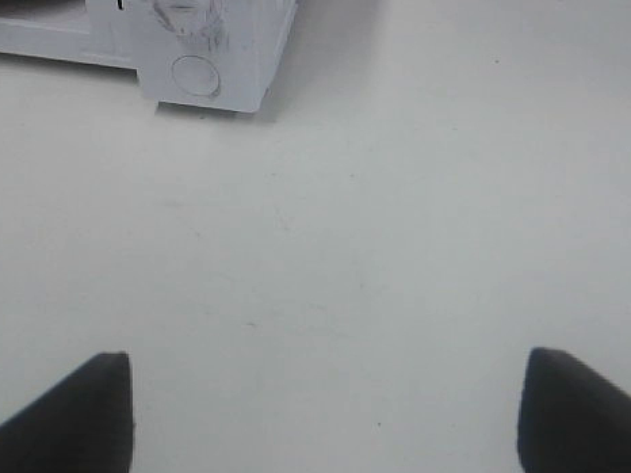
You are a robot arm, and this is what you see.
the round button near (197, 76) z distance from camera - 19.7 inches
range to the microwave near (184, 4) from gripper tips - 14.7 inches
the round button near (197, 76) sideways distance from gripper - Left by 3.5 inches
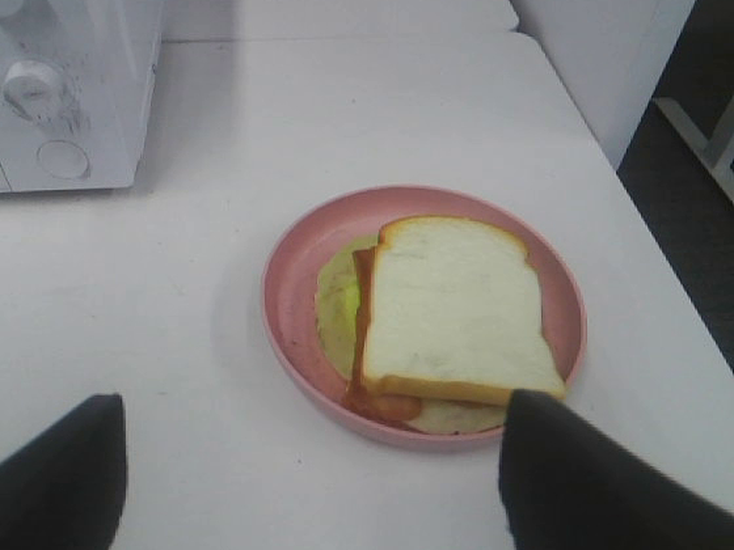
the microwave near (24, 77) z distance from camera - 16.5 inches
range to the round button near (62, 157) from gripper tips - 16.8 inches
the pink plate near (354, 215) sideways distance from gripper - Right by 1.5 inches
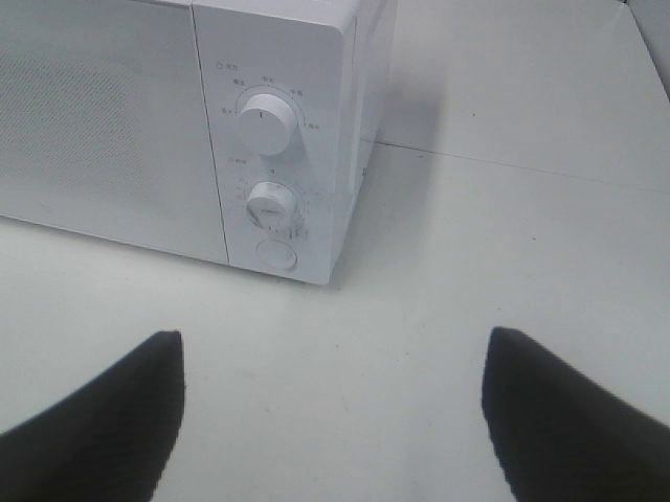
the microwave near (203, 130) z distance from camera - 14.6 inches
range to the round button near (266, 120) from gripper tips - 9.4 inches
the microwave sideways distance from gripper - Left by 3.4 inches
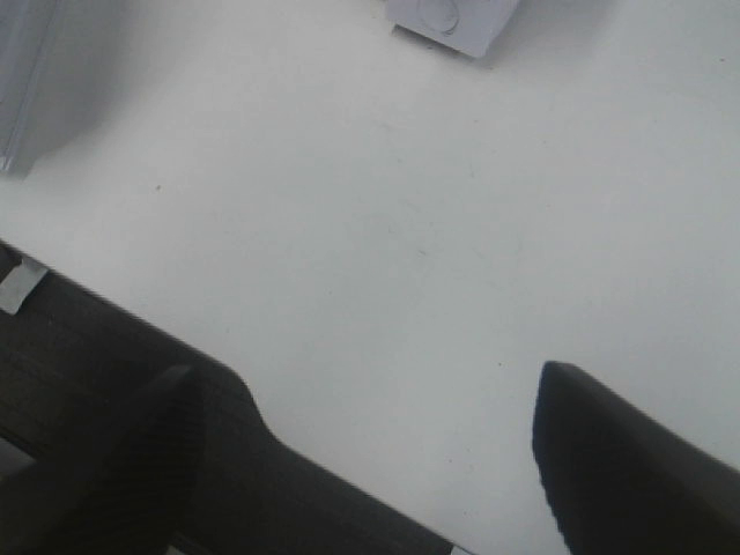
the round button z distance from camera - 18.8 inches
the round button sideways distance from gripper - Right by 2.5 inches
